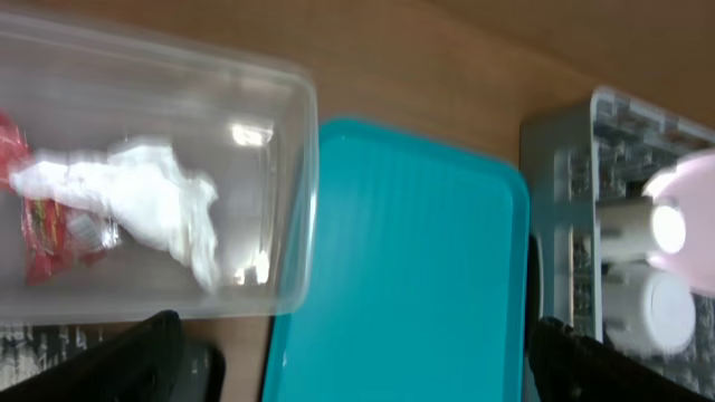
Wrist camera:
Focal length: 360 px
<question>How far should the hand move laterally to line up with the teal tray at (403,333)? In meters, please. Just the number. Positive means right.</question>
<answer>+0.050</answer>
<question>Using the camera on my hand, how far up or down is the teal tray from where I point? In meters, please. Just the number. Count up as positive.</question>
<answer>-0.235</answer>
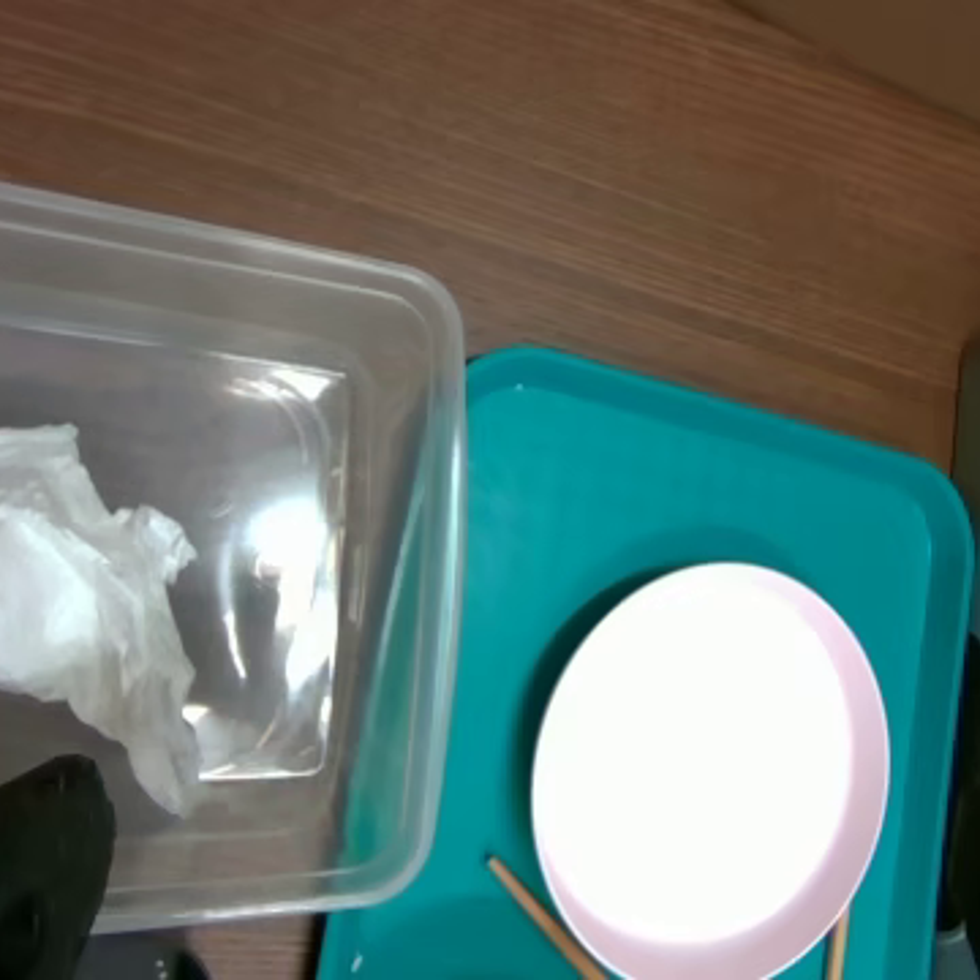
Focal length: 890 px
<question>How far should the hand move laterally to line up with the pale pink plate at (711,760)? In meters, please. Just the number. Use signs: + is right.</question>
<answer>+0.081</answer>
